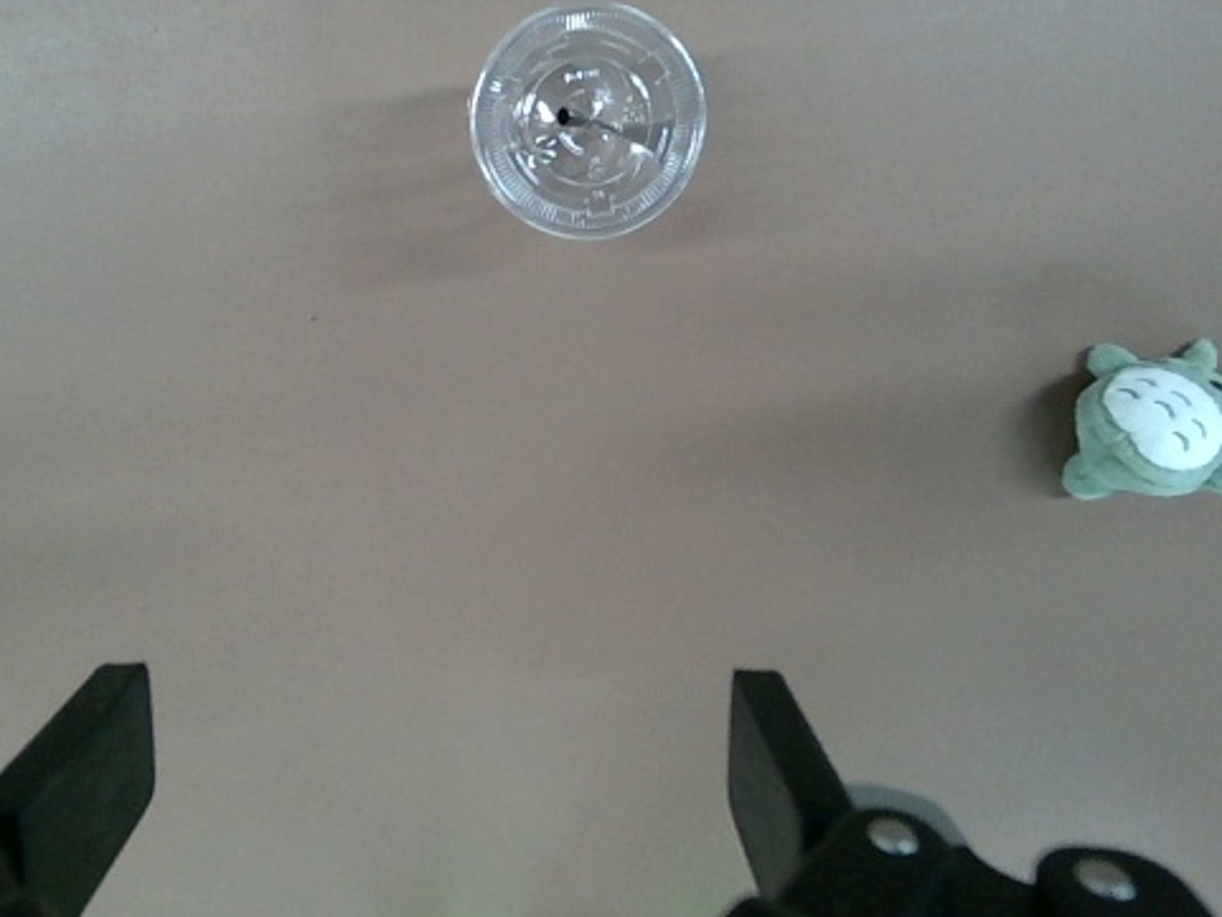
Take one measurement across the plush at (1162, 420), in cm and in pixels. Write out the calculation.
Actual size ≈ 7.5 cm
Edges: (1162, 360), (1164, 494)
Size in the image = sqrt((1164 - 1162)^2 + (494 - 360)^2) = 134 px
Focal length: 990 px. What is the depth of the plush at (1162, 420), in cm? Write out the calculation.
Distance from the camera = focal length * actual size / size in the image = 990 * 7.5 / 134 = 55.4 cm
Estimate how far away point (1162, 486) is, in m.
0.542
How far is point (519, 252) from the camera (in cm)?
56.5
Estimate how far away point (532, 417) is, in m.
0.587
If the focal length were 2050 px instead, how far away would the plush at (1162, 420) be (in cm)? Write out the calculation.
Distance from the camera = focal length * actual size / size in the image = 2050 * 7.5 / 134 = 114.7 cm
